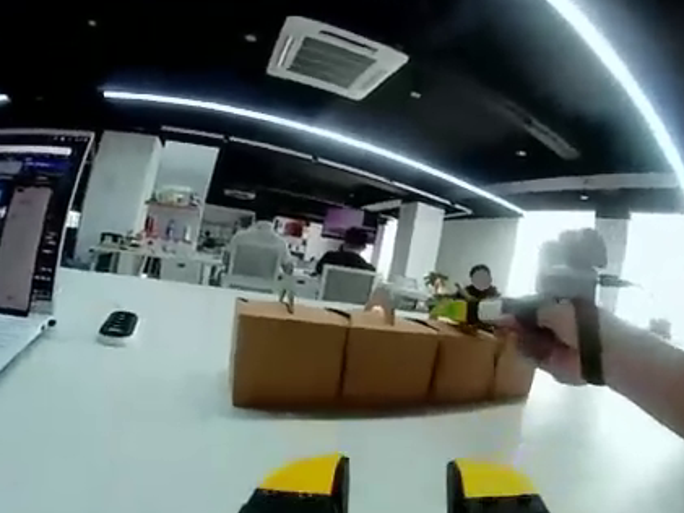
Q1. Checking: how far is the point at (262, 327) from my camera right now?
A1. 10.6 inches.

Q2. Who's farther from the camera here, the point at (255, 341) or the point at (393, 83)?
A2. The point at (393, 83).

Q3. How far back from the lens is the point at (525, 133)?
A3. 120.8 inches.

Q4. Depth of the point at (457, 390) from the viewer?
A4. 13.5 inches.

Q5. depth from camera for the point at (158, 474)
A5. 5.7 inches.

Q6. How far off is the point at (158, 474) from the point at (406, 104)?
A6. 138.2 inches.

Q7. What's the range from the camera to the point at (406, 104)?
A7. 124.3 inches.

